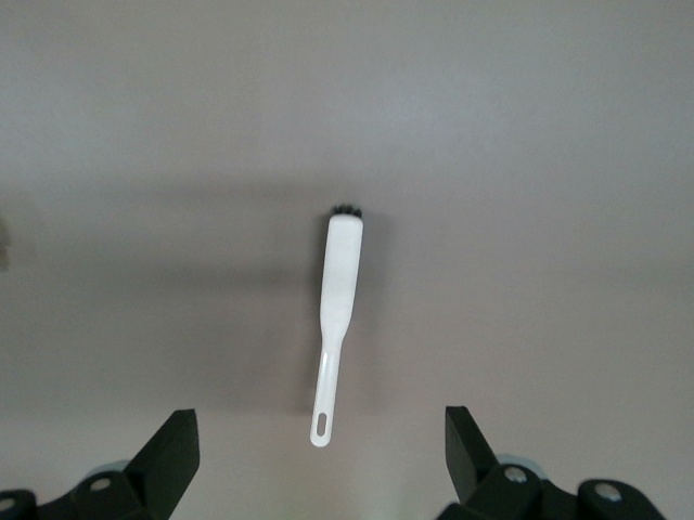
Projected onto the approach axis, the distance from the fingertips to the brush handle near x=323, y=408 comes to 0.319 metres.
